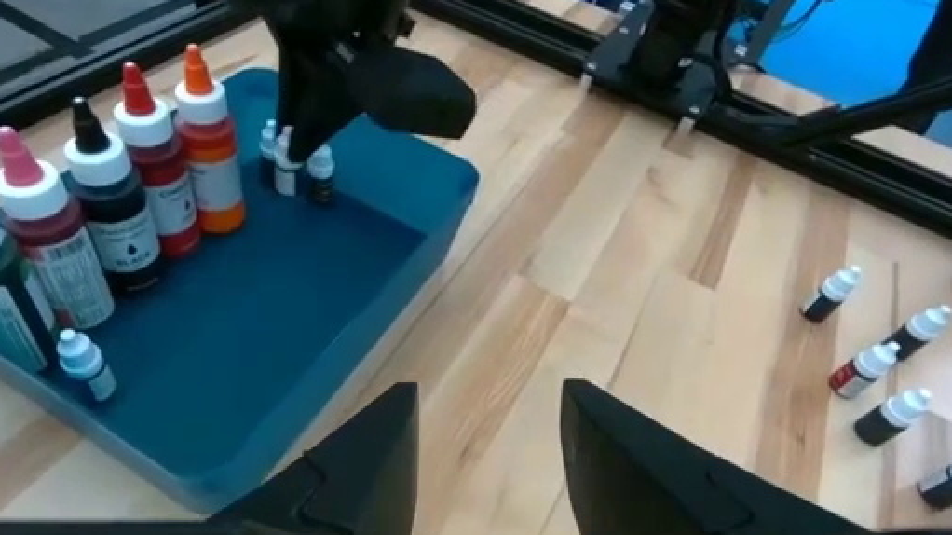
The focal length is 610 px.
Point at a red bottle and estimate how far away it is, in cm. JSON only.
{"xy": [148, 133], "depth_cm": 31.3}
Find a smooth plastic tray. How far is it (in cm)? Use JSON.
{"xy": [235, 345], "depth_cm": 34.9}
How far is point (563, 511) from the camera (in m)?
0.317
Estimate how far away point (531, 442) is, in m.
0.341
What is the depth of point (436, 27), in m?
0.642
